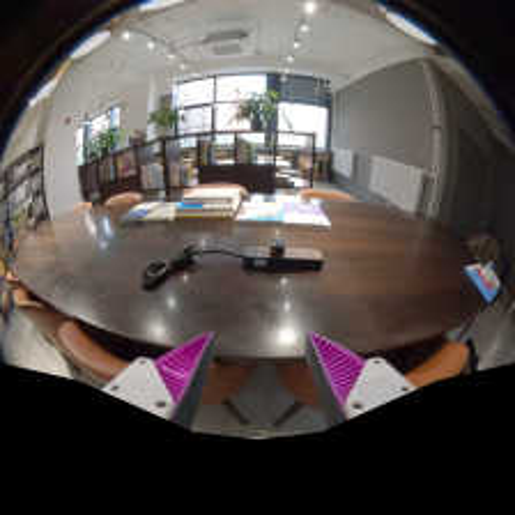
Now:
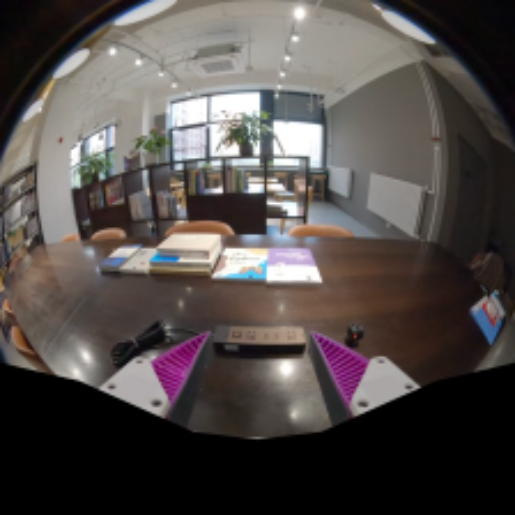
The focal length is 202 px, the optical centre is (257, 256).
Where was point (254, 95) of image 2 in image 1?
[260, 77]
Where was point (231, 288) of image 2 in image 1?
[252, 227]
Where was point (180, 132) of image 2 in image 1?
[185, 111]
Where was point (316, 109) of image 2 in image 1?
[322, 93]
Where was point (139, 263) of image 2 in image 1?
[162, 212]
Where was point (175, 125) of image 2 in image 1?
[181, 105]
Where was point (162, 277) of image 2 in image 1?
[186, 221]
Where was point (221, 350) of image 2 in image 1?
[251, 266]
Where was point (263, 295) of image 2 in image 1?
[281, 232]
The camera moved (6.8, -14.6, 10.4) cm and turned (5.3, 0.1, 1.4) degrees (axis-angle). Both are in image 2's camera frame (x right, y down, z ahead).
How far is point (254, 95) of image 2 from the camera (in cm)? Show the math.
Match in image 1: (260, 77)
Lens distortion: too large to triangulate
Estimated depth: about 480.5 cm
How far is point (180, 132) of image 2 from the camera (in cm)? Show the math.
Match in image 1: (185, 111)
Lens distortion: too large to triangulate
Estimated depth: about 535.5 cm
